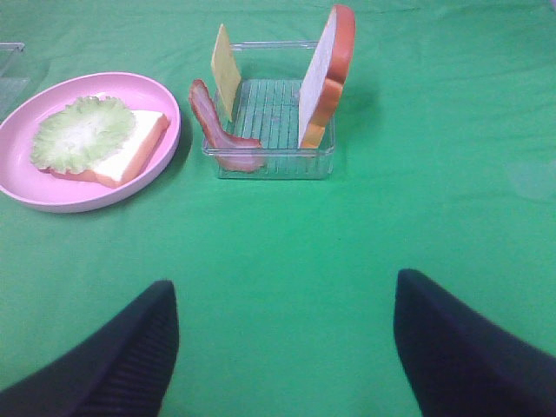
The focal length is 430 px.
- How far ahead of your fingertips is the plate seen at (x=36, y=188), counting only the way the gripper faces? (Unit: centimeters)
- 34.4 centimeters ahead.
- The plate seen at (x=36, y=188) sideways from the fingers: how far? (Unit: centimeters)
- Roughly 25.3 centimeters to the left for the plate seen at (x=36, y=188).
